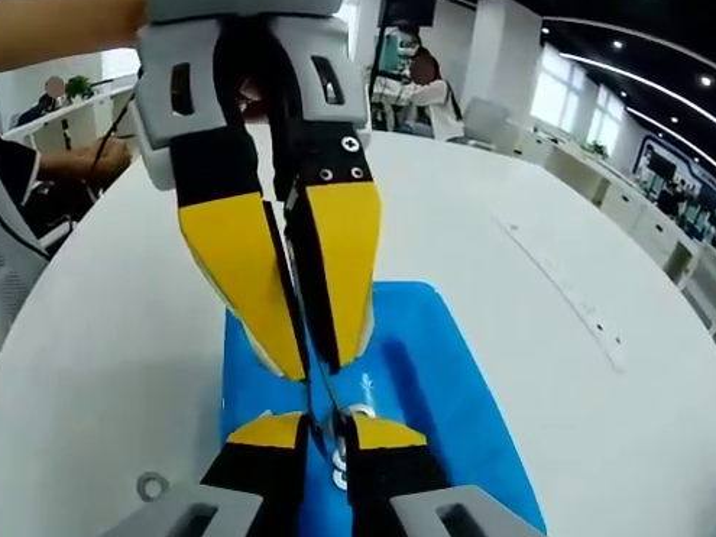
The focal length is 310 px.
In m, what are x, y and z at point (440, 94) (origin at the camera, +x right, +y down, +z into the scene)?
(0.644, -1.301, 1.983)

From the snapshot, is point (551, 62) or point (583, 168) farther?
point (551, 62)

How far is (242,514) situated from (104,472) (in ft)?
0.453

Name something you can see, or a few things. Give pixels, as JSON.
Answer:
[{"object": "thin tweezers", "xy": [330, 388]}]

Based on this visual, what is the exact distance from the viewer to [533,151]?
272.8 cm

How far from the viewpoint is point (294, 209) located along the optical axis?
0.084 m

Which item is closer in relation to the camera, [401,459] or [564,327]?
[401,459]

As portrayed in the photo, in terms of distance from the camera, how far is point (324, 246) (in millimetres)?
74

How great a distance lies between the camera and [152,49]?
0.215 ft

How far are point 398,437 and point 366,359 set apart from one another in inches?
4.37

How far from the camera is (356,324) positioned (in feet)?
0.250

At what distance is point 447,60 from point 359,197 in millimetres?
4930

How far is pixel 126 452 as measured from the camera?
10.9 centimetres

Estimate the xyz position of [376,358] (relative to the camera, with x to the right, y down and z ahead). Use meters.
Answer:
(0.013, 0.060, 0.199)

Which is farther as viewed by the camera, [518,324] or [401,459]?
[518,324]

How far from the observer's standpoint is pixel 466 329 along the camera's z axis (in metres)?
0.238

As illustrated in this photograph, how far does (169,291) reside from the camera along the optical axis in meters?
0.210

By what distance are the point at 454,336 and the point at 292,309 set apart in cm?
11.4
